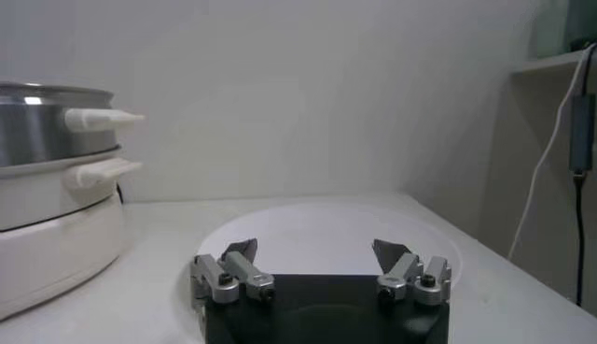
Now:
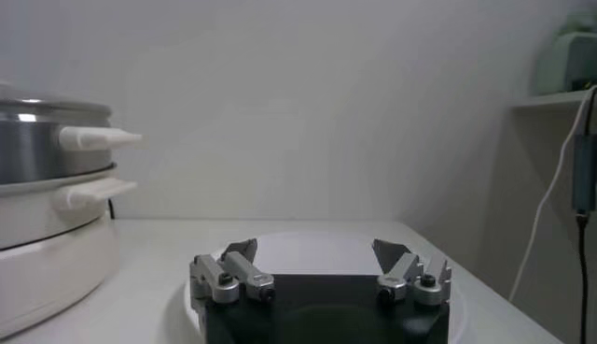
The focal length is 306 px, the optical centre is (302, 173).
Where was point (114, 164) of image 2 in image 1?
[119, 146]
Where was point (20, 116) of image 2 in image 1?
[26, 99]
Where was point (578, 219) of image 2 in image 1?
[575, 179]
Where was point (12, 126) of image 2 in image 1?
[19, 109]
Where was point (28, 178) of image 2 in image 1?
[38, 158]
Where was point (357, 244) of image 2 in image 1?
[359, 213]
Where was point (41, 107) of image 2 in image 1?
[45, 91]
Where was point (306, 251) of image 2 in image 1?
[309, 222]
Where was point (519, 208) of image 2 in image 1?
[518, 174]
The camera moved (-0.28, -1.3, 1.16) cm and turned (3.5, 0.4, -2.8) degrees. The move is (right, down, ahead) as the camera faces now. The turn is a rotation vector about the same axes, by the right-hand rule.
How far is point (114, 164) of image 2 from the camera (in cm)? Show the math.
Same point in image 1: (119, 146)
Lens distortion: small
Corrected for the turn = (119, 146) rotated by (-3.5, -0.4, 2.8) degrees = (118, 156)
Disparity in y = 156 - 164 = -8 px, too small to triangulate
Estimated depth ≈ 39.1 cm
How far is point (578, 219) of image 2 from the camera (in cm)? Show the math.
Same point in image 1: (575, 179)
Lens distortion: small
Corrected for the turn = (575, 179) rotated by (-3.5, -0.4, 2.8) degrees = (571, 211)
Disparity in y = 211 - 219 = -8 px, too small to triangulate
Estimated depth ≈ 52.0 cm
